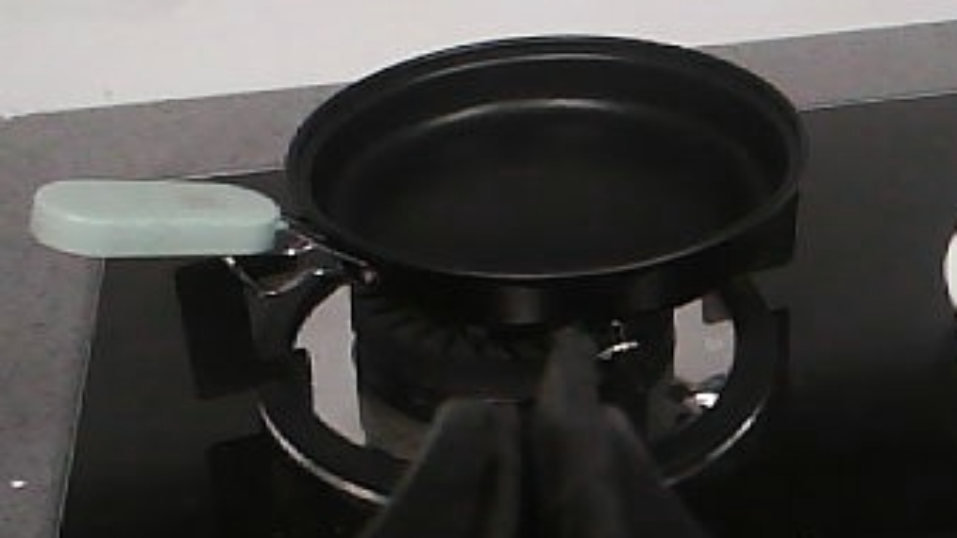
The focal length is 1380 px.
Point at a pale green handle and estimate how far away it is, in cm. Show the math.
Pixel: (94, 219)
Opposite edges: (32, 218), (281, 218)
Size in pixels = 281 − 32 = 249 px
True size ≈ 6.6 cm
Distance from the camera = focal length × true size ÷ size in pixels = 1380 × 6.6 ÷ 249 = 36.6 cm
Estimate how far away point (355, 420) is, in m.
0.443
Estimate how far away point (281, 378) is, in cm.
45.6
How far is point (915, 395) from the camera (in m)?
0.464
